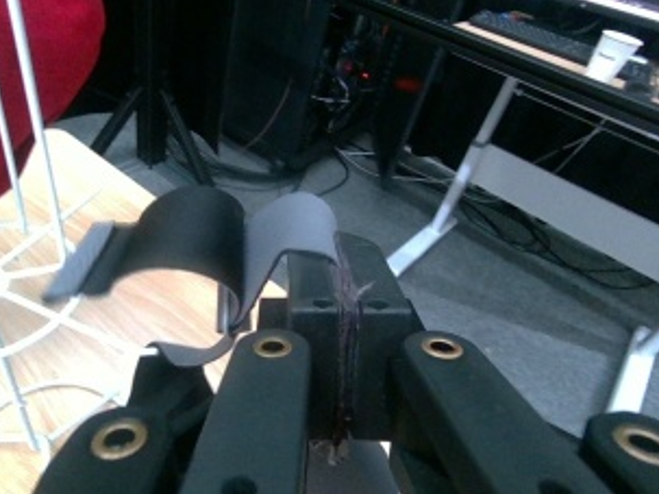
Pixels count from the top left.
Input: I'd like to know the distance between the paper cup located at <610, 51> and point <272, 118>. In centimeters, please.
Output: 100.1 cm
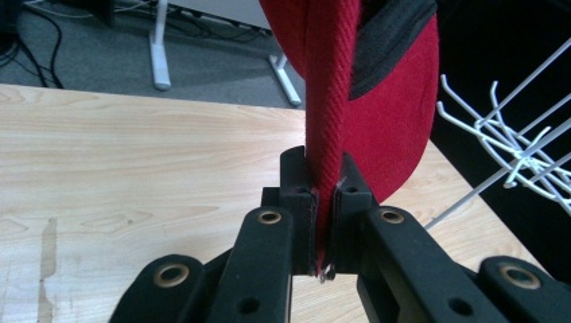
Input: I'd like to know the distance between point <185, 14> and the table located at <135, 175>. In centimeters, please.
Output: 195.7 cm
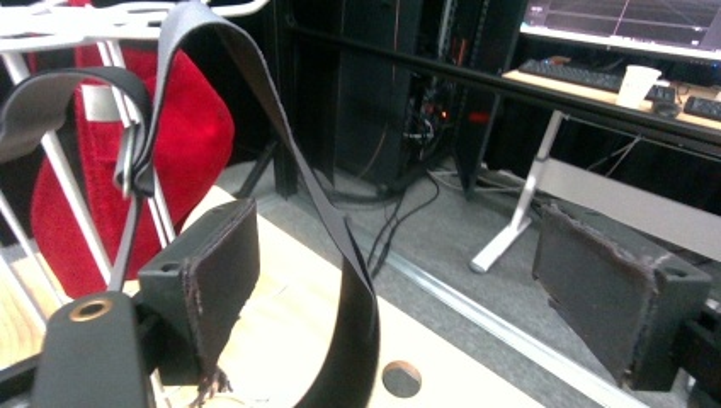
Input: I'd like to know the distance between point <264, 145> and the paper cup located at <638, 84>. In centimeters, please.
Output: 142.6 cm
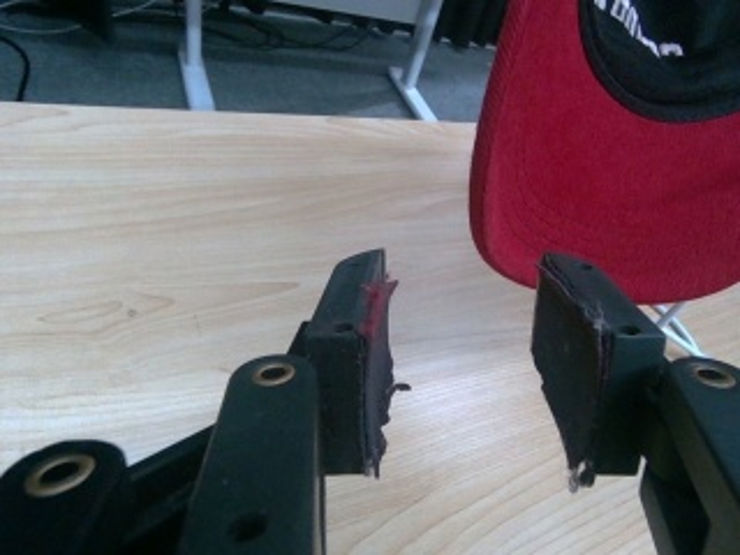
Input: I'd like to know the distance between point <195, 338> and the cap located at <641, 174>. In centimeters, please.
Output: 23.0 cm
